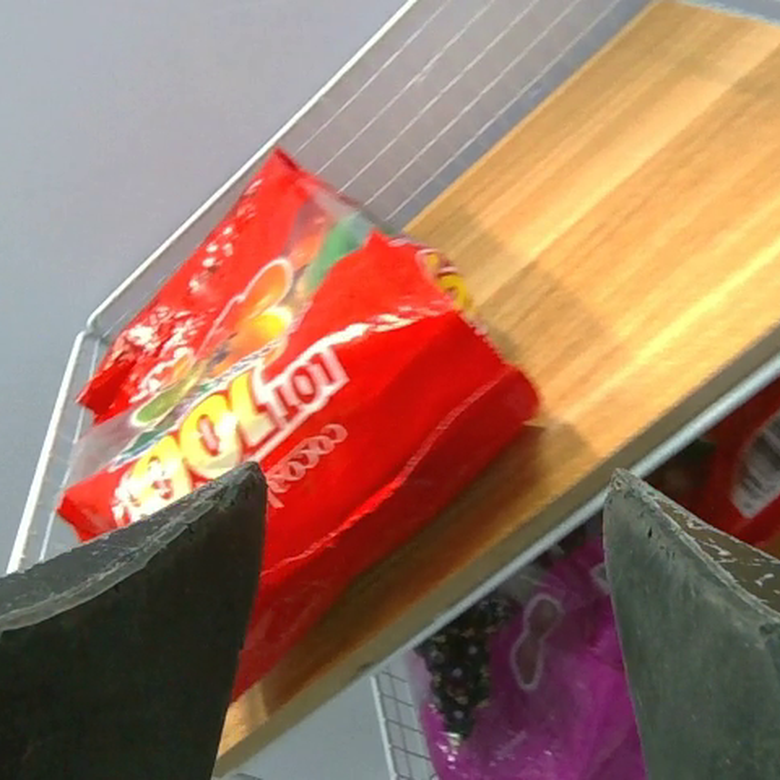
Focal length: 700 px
Which side of the frame must the top wooden board seen at [688, 213] be shifted toward so it is in line with the gripper?
left
is the red snack packet seen at [283, 392] on the left or right of the robot's hand in this shot?
left
If the top wooden board seen at [688, 213] is your reference, is the red snack packet seen at [283, 392] up or down in this image?
down
